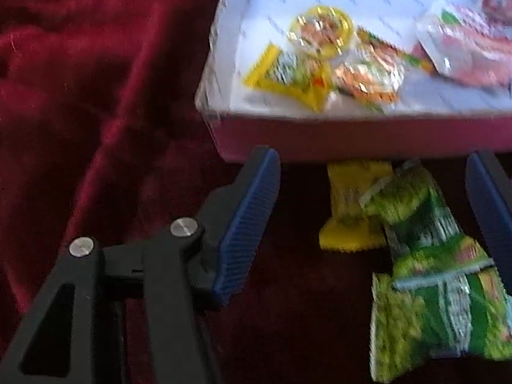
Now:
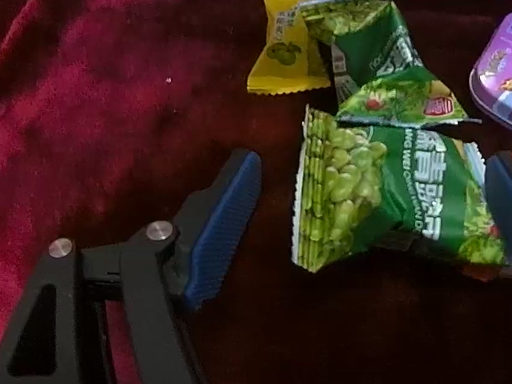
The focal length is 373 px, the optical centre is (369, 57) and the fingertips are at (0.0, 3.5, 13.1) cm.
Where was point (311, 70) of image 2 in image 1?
[372, 231]
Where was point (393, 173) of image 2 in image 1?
[433, 314]
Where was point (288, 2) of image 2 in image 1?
[349, 178]
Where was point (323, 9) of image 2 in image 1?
[378, 197]
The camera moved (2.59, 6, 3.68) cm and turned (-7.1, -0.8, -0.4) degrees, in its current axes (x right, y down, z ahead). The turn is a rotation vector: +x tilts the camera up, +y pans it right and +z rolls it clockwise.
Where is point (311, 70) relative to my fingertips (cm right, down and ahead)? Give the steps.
Match in image 1: (372, 231)
Lens distortion: too large to triangulate
Estimated depth ≈ 14.4 cm
Right of the camera = (x - centre x) · depth / focal length = (311 - 369) · 14.4 / 373 = -2.2 cm
Down from the camera = (y - centre y) · depth / focal length = (70 - 57) · 14.4 / 373 = 0.5 cm
Offset = (right, down, depth) - fingertips = (-2.2, 0.5, 14.4) - (0.0, 3.5, 13.1) = (-2.2, -3.0, 1.3) cm
Between the fingers? no
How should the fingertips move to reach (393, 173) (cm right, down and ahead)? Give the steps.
Match in image 1: (433, 314)
Lens distortion: too large to triangulate
Estimated depth ≈ 9.9 cm
Right of the camera = (x - centre x) · depth / focal length = (393 - 369) · 9.9 / 373 = 0.6 cm
Down from the camera = (y - centre y) · depth / focal length = (173 - 57) · 9.9 / 373 = 3.1 cm
Offset = (right, down, depth) - fingertips = (0.6, 3.1, 9.9) - (0.0, 3.5, 13.1) = (0.6, -0.4, -3.2) cm
Between the fingers? maybe
